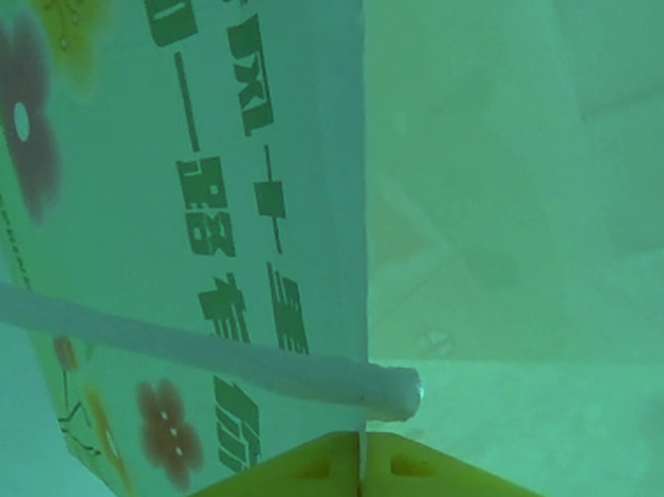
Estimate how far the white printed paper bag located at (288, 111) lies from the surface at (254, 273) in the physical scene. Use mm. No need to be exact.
32
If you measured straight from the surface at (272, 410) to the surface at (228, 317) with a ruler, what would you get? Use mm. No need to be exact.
19
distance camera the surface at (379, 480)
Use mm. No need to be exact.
78
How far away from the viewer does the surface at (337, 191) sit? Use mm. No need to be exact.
92
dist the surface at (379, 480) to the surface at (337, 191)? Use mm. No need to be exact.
37
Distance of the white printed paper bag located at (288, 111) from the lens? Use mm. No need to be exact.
95
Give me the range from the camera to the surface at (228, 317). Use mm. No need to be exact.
129
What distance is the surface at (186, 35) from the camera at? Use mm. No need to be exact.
111
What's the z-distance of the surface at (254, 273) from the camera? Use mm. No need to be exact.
115
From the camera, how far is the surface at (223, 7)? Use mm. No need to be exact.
101
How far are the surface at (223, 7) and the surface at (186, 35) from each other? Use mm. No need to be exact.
13
